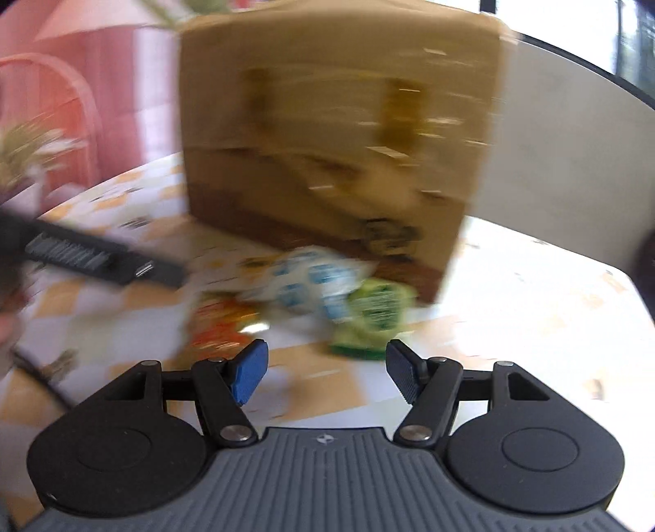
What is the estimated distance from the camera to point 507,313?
229 millimetres

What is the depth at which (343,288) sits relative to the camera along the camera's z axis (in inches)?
7.93

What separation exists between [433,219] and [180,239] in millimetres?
245

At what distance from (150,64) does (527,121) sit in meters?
1.401

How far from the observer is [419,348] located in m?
0.198

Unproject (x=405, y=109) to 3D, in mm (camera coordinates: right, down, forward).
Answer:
(49, -102, 168)

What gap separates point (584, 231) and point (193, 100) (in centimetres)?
170.3

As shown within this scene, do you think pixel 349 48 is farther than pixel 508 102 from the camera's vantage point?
No

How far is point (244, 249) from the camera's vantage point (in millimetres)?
284

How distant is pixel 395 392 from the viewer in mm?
170

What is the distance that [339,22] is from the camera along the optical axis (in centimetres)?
14.5

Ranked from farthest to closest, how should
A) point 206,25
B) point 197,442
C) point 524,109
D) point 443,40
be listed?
1. point 524,109
2. point 206,25
3. point 443,40
4. point 197,442

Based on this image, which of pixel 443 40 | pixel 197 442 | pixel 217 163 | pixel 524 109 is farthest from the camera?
pixel 524 109

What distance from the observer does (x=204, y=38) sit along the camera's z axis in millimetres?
187

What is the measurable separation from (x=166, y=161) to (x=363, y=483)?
0.631 meters

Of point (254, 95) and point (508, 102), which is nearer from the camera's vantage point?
point (254, 95)

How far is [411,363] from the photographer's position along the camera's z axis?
0.319 feet

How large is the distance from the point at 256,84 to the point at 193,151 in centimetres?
10.4

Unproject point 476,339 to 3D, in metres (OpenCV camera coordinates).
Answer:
(0.113, 0.051, 0.206)

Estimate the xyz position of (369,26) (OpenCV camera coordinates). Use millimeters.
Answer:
(26, -149, 140)

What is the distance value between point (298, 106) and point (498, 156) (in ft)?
4.367

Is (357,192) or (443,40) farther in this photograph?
(357,192)

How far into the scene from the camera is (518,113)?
101.7 cm
